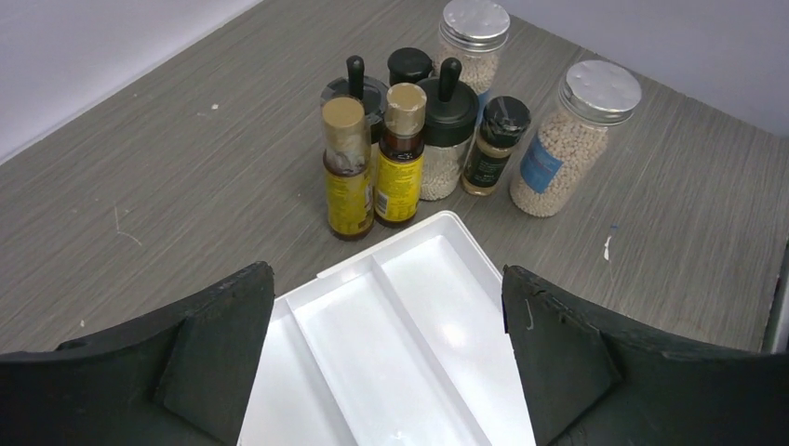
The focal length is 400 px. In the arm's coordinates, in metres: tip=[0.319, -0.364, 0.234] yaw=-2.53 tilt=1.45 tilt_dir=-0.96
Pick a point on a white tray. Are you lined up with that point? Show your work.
White tray: pixel (387, 371)
Where the gripper would land, going straight down: (381, 387)
Gap right in the image ≈ 0.005 m
Gap up in the image ≈ 0.012 m
Image right, in the arm's axes = (cos(yaw), sin(yaw)) = (cos(-2.53), sin(-2.53)) = (-0.819, -0.574)
Image up, in the arm's axes = (-sin(yaw), cos(yaw)) = (0.574, -0.819)
Move = gap right · image right + gap up · image up = 0.005 · (-0.819, -0.574) + 0.012 · (0.574, -0.819) = (0.003, -0.013) m
Goal = tip + move = (0.319, -0.364) + (0.003, -0.013) = (0.322, -0.377) m
Distance to move = √(0.003² + (-0.013)²) = 0.013 m
Lined up (within 0.02 m)? 0.013 < 0.02, so yes
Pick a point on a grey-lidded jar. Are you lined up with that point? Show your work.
Grey-lidded jar: pixel (598, 98)
Where the gripper would land, going straight down: (381, 387)
Gap right in the image ≈ 0.153 m
Gap up in the image ≈ 0.171 m
Image right, in the arm's axes = (cos(yaw), sin(yaw)) = (cos(-2.53), sin(-2.53)) = (-0.819, -0.574)
Image up, in the arm's axes = (-sin(yaw), cos(yaw)) = (0.574, -0.819)
Move = gap right · image right + gap up · image up = 0.153 · (-0.819, -0.574) + 0.171 · (0.574, -0.819) = (-0.027, -0.228) m
Goal = tip + move = (0.319, -0.364) + (-0.027, -0.228) = (0.292, -0.592) m
Distance to move = √((-0.027)² + (-0.228)²) = 0.230 m
Lined up (within 0.02 m)? 0.230 ≥ 0.02, so no
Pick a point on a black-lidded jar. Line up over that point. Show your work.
Black-lidded jar: pixel (505, 123)
Where the gripper would land, going straight down: (381, 387)
Gap right in the image ≈ 0.098 m
Gap up in the image ≈ 0.187 m
Image right, in the arm's axes = (cos(yaw), sin(yaw)) = (cos(-2.53), sin(-2.53)) = (-0.819, -0.574)
Image up, in the arm's axes = (-sin(yaw), cos(yaw)) = (0.574, -0.819)
Move = gap right · image right + gap up · image up = 0.098 · (-0.819, -0.574) + 0.187 · (0.574, -0.819) = (0.027, -0.209) m
Goal = tip + move = (0.319, -0.364) + (0.027, -0.209) = (0.346, -0.573) m
Distance to move = √(0.027² + (-0.209)²) = 0.211 m
Lined up before the move (within 0.02 m)? 0.211 ≥ 0.02, so no
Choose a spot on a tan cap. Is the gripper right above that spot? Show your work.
Tan cap: pixel (407, 98)
Where the gripper would land, going straight down: (381, 387)
Gap right in the image ≈ 0.013 m
Gap up in the image ≈ 0.159 m
Image right, in the arm's axes = (cos(yaw), sin(yaw)) = (cos(-2.53), sin(-2.53)) = (-0.819, -0.574)
Image up, in the arm's axes = (-sin(yaw), cos(yaw)) = (0.574, -0.819)
Move = gap right · image right + gap up · image up = 0.013 · (-0.819, -0.574) + 0.159 · (0.574, -0.819) = (0.081, -0.138) m
Goal = tip + move = (0.319, -0.364) + (0.081, -0.138) = (0.400, -0.502) m
Distance to move = √(0.081² + (-0.138)²) = 0.160 m
Lined up (within 0.02 m)? 0.160 ≥ 0.02, so no
